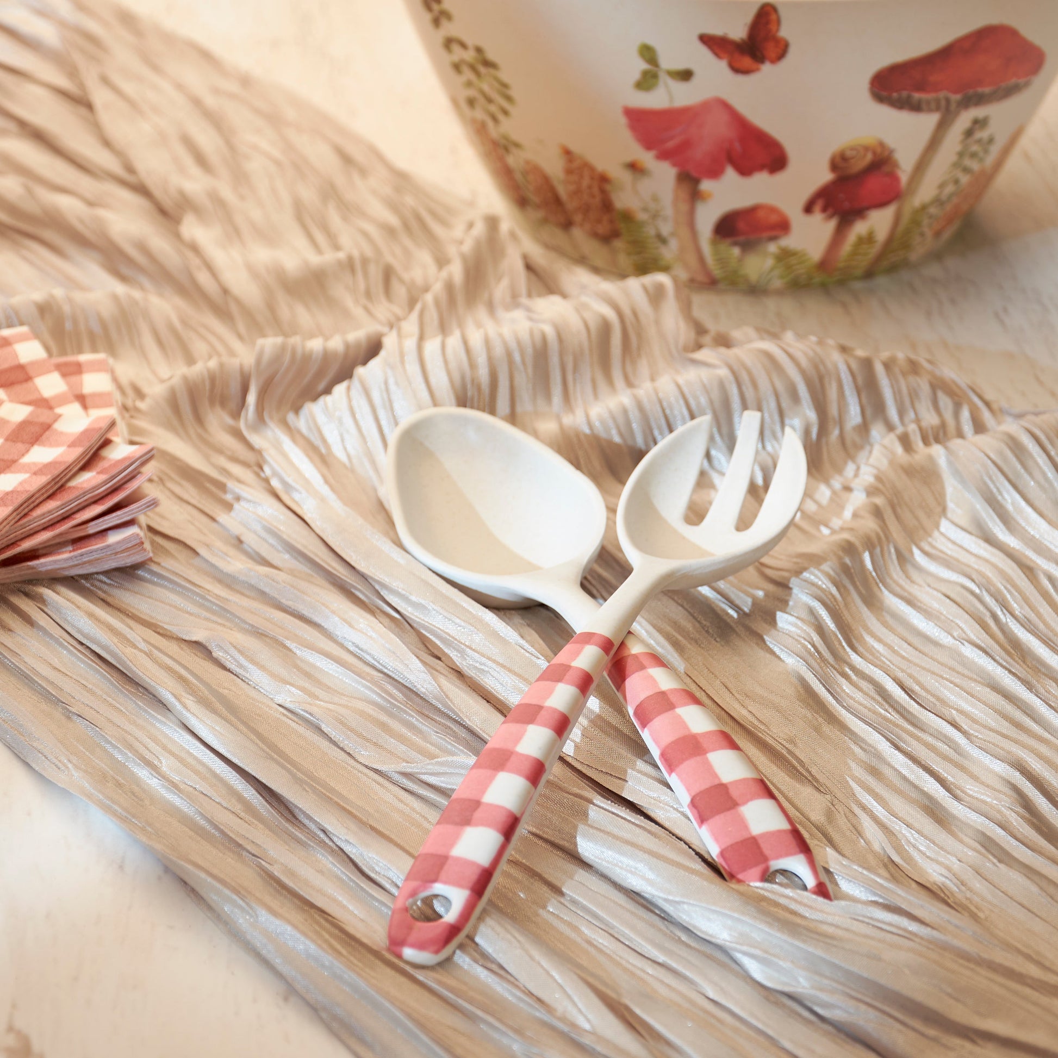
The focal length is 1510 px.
1. Along the viewing direction, how far away is the fork tine at (735, 477) in inches? Round it.
23in.
2. Relative to the camera, is the spot at pixel (1029, 433) nearer than the spot at pixel (971, 730)? (yes/no)
no
3. At what distance from the camera does the gingham handle at (491, 806) appear in inches? Round it.
The depth is 18in.
4. Determine whether the spot at pixel (643, 670) is positioned at a distance of less than 10in from the camera. (yes/no)
no
5. From the camera, how far is the spot at pixel (1050, 817) in inches? Round it.
It's roughly 20in from the lens.
